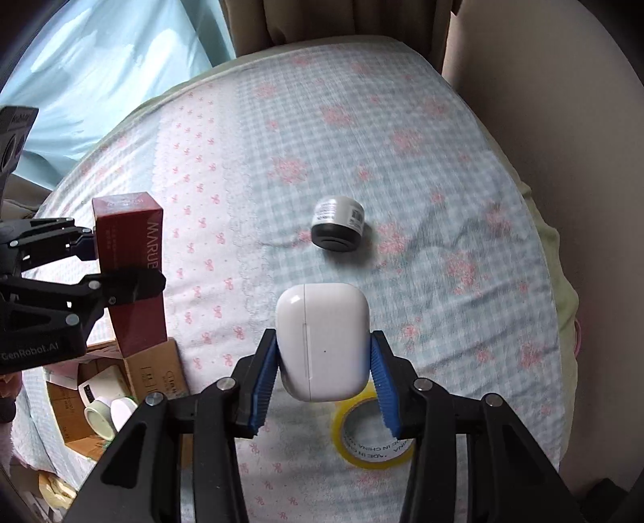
<question>Report the point-to-point distance between pixel (462, 371) and pixel (370, 206). [cm] Number only.</question>
<answer>21.8</answer>
<question>Report the point-to-point distance between pixel (327, 169) and pixel (197, 263). [cm] Number only.</question>
<answer>20.3</answer>
<question>Report the point-to-point distance between pixel (245, 196) and pixel (409, 410). [cm] Number only.</question>
<answer>30.1</answer>
<question>Is pixel (197, 263) at less than 40 centimetres from the camera?</question>
<answer>Yes.</answer>
